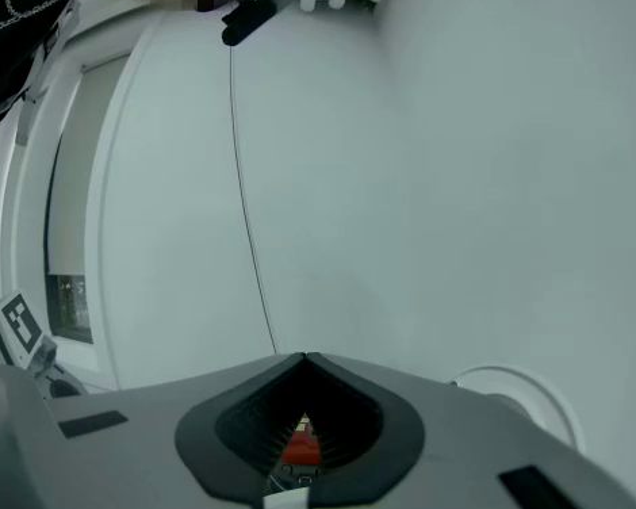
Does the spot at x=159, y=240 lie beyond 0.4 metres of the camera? Yes.
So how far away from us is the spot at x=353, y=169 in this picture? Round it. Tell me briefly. 0.86 metres.
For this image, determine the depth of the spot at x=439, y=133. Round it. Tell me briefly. Roughly 0.72 metres.
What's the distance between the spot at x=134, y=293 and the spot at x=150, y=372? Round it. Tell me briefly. About 0.36 metres apart.
